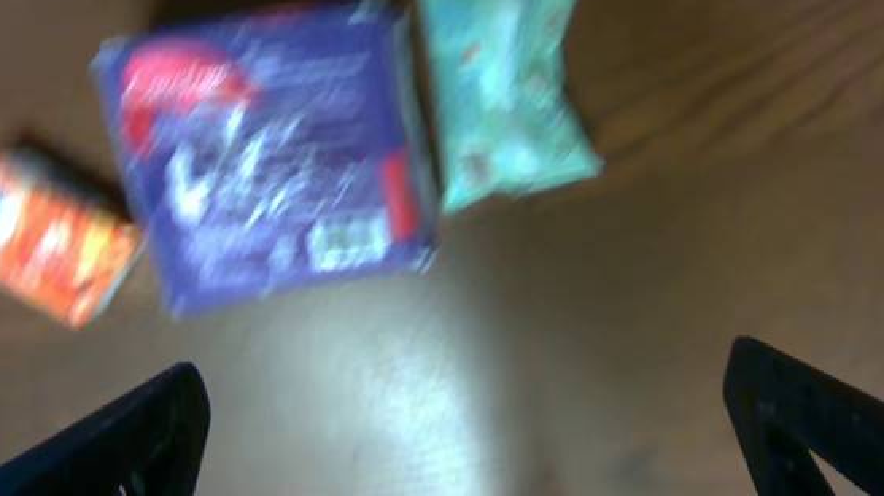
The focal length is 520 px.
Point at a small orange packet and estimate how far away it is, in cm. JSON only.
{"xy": [38, 240], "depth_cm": 25.6}
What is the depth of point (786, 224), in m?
0.32
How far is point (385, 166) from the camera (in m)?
0.23
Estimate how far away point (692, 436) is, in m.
0.35
